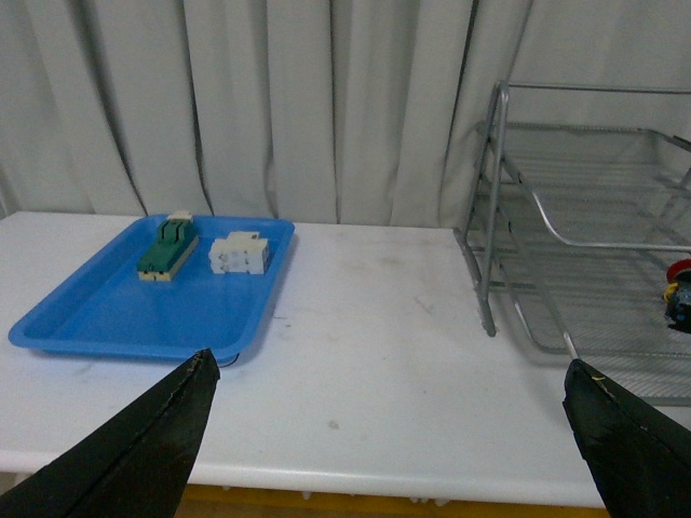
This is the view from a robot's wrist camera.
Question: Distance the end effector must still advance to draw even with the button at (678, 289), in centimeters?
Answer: 23.4

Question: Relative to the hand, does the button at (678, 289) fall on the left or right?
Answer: right

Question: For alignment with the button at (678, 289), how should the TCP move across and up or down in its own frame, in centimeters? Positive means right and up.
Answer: 28.2, -13.5

